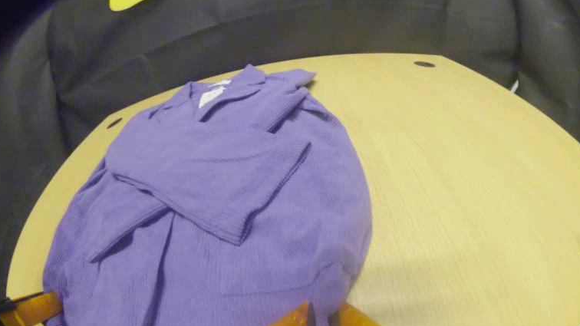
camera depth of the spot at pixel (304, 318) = 102 mm
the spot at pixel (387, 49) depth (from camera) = 612 mm
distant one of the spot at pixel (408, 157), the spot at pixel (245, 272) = the spot at pixel (408, 157)
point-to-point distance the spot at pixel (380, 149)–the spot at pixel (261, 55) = 555 mm
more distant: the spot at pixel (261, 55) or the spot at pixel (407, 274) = the spot at pixel (261, 55)
